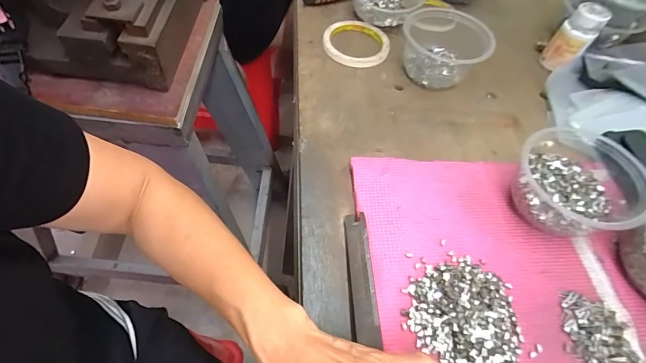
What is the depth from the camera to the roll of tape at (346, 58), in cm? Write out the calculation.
Edges: (322, 44), (390, 44)
Real size across the view ≈ 10.1 cm
Size in the image = 390 − 322 = 68 px
Focal length ≈ 360 px
Distance = focal length × real size / size in the image = 360 × 10.1 / 68 = 53.5 cm
